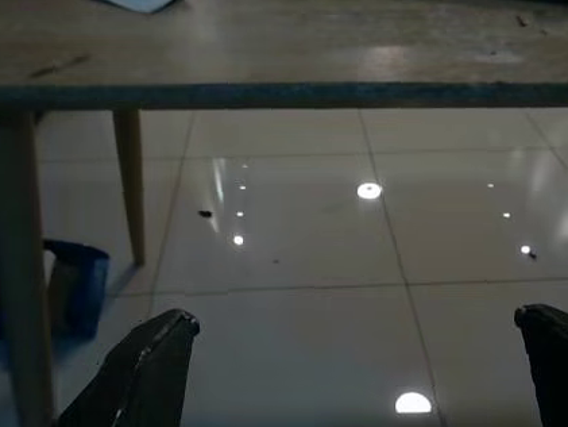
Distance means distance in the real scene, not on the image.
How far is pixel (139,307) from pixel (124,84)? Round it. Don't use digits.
Eighty-five centimetres
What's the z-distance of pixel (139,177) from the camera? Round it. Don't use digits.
One hundred seven centimetres
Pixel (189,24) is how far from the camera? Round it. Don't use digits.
Forty-six centimetres
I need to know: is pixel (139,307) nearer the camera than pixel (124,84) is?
No
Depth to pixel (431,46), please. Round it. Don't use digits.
Forty-two centimetres
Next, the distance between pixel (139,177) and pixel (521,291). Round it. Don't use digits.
Eighty-three centimetres
